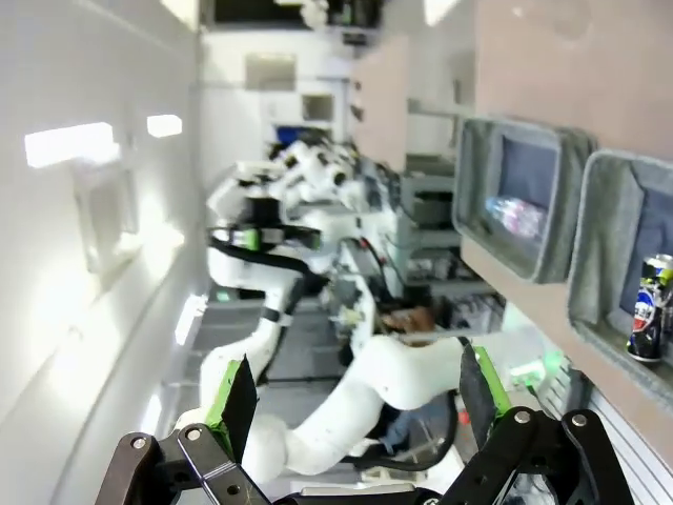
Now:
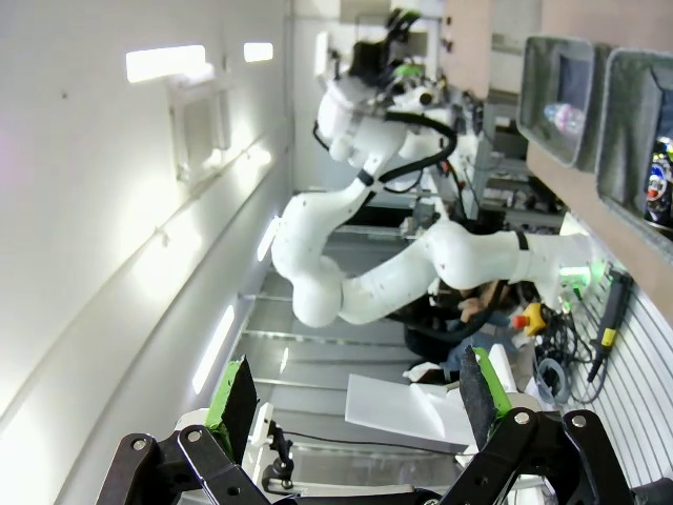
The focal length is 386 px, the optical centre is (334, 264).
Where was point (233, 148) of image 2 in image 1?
[143, 231]
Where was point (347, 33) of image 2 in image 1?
[252, 99]
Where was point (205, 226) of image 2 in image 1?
[121, 317]
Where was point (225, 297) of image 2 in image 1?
[148, 387]
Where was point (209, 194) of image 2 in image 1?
[122, 281]
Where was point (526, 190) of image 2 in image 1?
[447, 256]
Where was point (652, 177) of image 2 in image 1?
[638, 303]
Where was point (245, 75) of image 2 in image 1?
[152, 151]
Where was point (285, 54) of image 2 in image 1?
[191, 124]
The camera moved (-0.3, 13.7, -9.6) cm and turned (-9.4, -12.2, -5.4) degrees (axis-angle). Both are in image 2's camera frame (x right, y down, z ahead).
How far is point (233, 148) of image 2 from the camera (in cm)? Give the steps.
Match in image 1: (143, 231)
Lens distortion: too large to triangulate
Depth by eye: about 363.6 cm
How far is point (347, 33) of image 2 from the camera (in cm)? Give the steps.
Match in image 1: (252, 99)
Lens distortion: too large to triangulate
Depth by eye: about 532.6 cm
